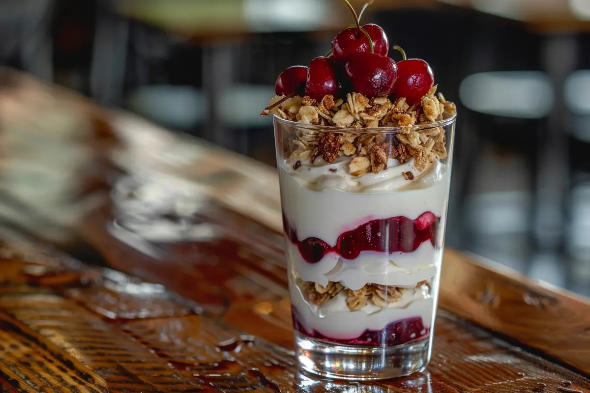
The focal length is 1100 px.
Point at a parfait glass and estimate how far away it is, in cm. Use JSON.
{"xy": [363, 244], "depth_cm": 51.7}
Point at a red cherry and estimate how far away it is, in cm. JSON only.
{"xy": [359, 42], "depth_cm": 52.5}
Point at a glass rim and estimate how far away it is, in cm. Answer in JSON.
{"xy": [365, 129], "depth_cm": 50.1}
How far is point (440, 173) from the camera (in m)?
0.52
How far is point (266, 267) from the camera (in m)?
0.70
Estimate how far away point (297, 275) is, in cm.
54.4
